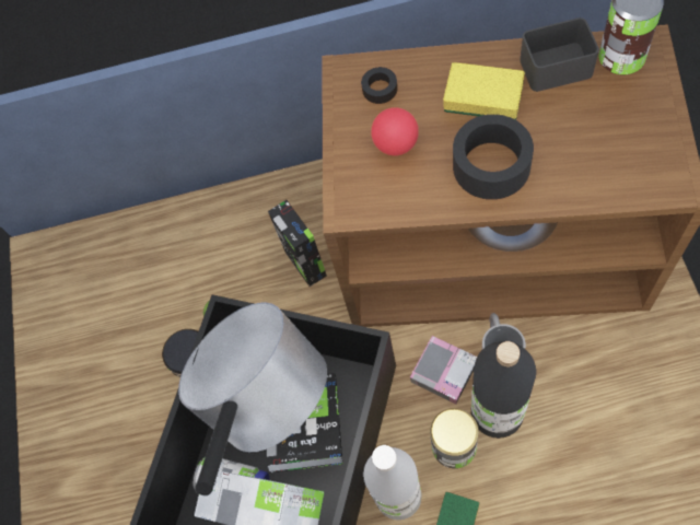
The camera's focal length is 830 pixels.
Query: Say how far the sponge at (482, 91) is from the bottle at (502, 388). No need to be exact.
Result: 0.4 m
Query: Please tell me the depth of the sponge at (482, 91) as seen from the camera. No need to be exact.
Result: 1.2 m
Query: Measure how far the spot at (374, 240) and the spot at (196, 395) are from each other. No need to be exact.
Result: 0.4 m
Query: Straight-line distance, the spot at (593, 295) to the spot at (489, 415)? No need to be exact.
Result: 0.3 m
